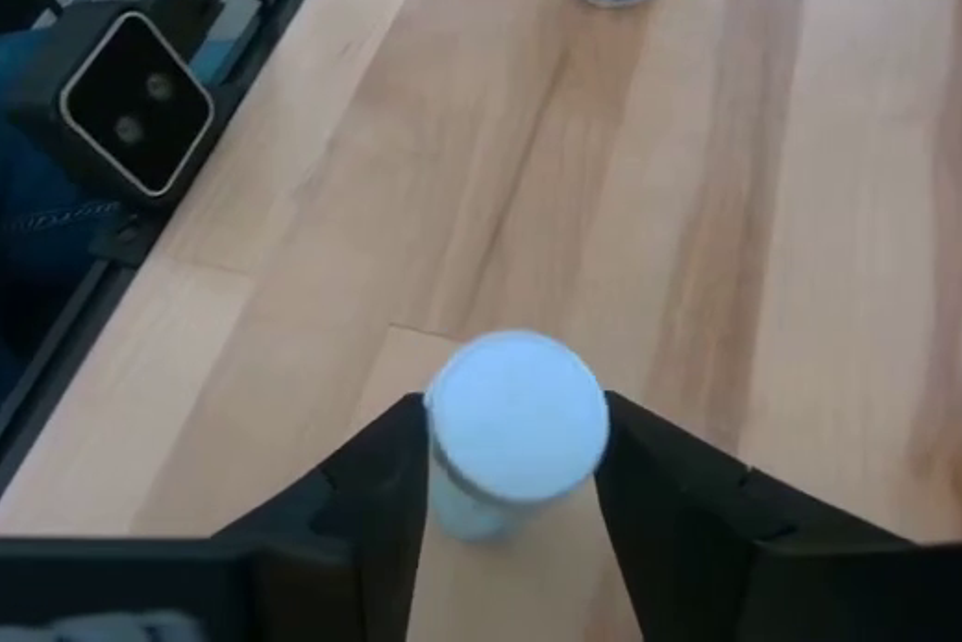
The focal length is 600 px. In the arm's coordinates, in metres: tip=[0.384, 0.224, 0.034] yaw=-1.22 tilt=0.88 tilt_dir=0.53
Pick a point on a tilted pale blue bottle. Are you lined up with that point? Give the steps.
Tilted pale blue bottle: at (507, 430)
Going straight down, the gripper lands at: (507, 413)
Error right in the picture ≈ 0.003 m
Error up in the picture ≈ -0.011 m
Picture right, in the arm's axes = (cos(yaw), sin(yaw)) = (cos(-1.22), sin(-1.22)) = (0.344, -0.939)
Picture up, in the arm's axes = (-sin(yaw), cos(yaw)) = (0.939, 0.344)
Move = error right * picture right + error up * picture up = 0.003 * (0.344, -0.939) + (-0.011) * (0.939, 0.344) = (-0.009, -0.007) m
Goal = tip + move = (0.384, 0.224) + (-0.009, -0.007) = (0.375, 0.217) m
Distance to move = sqrt((-0.009)^2 + (-0.007)^2) = 0.011 m
Lined up (within 0.02 m)? 0.011 < 0.02, so yes
